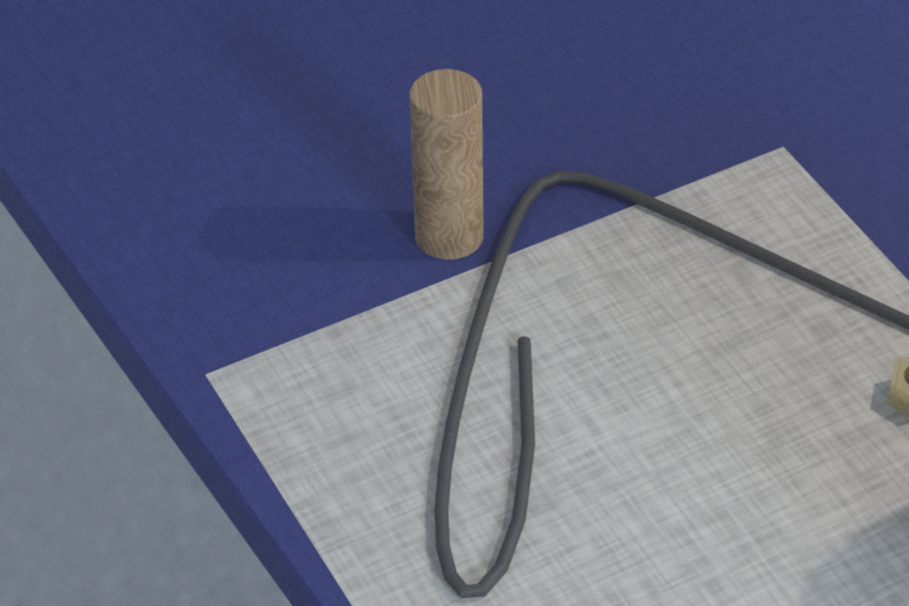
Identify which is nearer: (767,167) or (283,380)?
(283,380)

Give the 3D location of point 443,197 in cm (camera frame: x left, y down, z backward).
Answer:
(0.5, -4.8, -113.9)

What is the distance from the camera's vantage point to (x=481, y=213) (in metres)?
1.162

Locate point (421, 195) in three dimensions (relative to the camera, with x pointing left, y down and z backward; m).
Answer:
(0.015, -0.049, -1.146)

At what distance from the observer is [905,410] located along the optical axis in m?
1.095

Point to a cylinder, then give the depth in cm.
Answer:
[447, 163], 112.4 cm

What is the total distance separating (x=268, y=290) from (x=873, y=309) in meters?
0.276

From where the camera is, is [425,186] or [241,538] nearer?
[425,186]

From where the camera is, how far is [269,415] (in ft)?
3.619

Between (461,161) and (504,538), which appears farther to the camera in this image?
(461,161)

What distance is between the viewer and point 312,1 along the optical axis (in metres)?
1.300

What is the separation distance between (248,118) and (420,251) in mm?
127

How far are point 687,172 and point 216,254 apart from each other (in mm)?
229

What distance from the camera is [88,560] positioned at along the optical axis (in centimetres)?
209.8

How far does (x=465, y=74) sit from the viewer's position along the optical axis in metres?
1.122

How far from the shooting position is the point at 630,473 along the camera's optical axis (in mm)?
1077

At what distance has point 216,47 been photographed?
127.6 cm

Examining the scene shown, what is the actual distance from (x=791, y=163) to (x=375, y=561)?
30.9 centimetres
